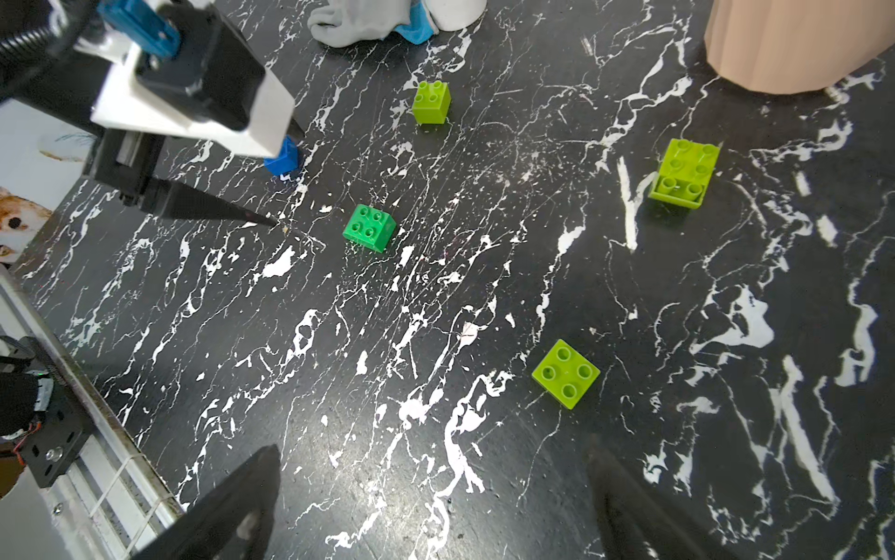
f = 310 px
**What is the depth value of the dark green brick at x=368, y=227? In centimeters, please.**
29.5 cm

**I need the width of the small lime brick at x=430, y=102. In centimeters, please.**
3.6 cm

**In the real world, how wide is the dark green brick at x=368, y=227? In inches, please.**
1.8 in

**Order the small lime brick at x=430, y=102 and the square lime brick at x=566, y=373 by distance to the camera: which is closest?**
the square lime brick

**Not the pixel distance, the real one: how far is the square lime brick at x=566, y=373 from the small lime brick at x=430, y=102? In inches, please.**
10.6 in

